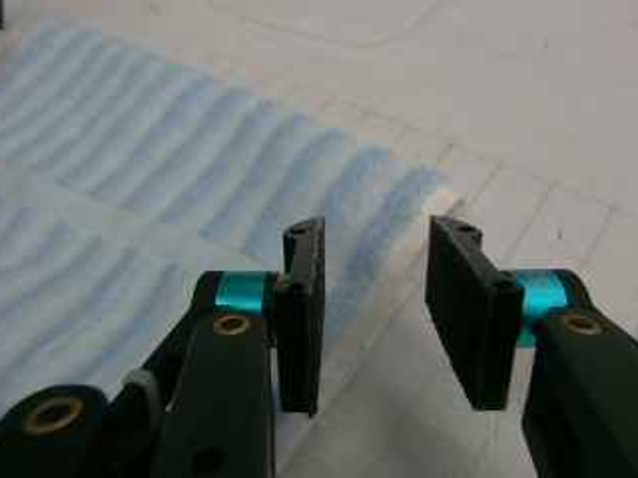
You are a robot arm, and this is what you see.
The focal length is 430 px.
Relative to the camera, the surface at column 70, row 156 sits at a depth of 20cm.
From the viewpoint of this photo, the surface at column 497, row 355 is 7cm away.
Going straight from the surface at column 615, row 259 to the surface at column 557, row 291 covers 7cm.
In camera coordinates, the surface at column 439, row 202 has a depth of 15cm.
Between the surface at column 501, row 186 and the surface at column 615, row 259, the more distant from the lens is the surface at column 501, row 186.
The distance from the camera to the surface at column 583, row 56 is 18cm.
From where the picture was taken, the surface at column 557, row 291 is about 8cm away.
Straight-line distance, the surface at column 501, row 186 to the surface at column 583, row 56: 8cm.
